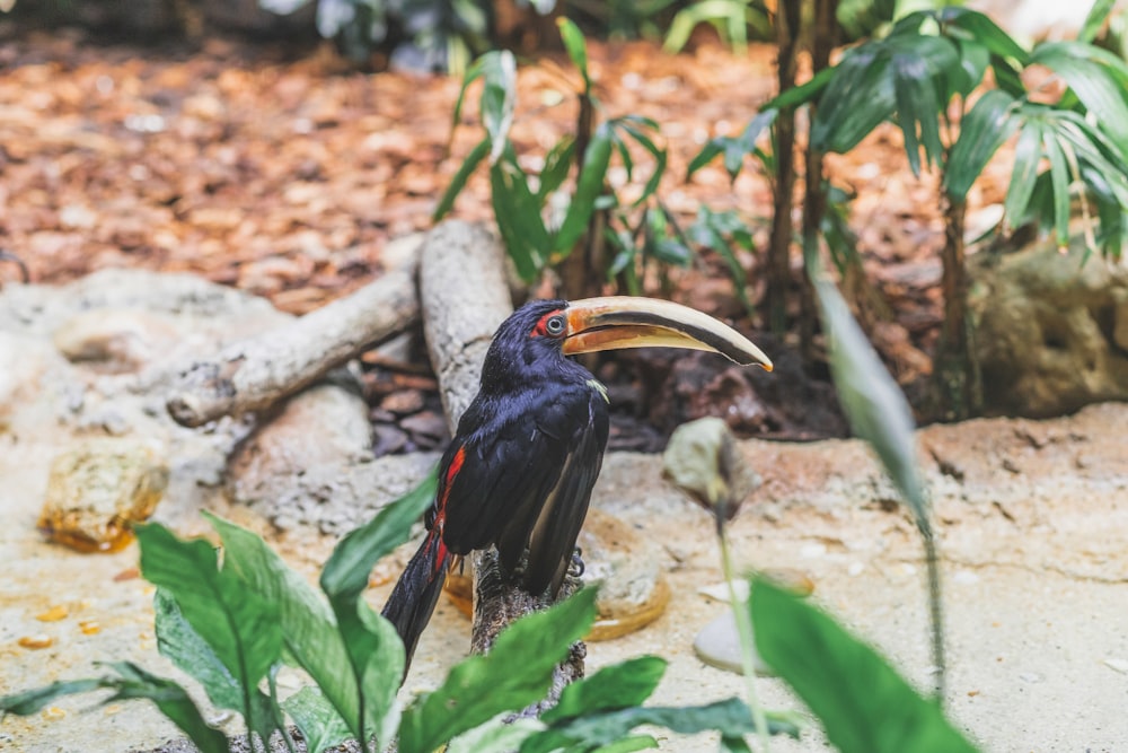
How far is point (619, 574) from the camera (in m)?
2.680
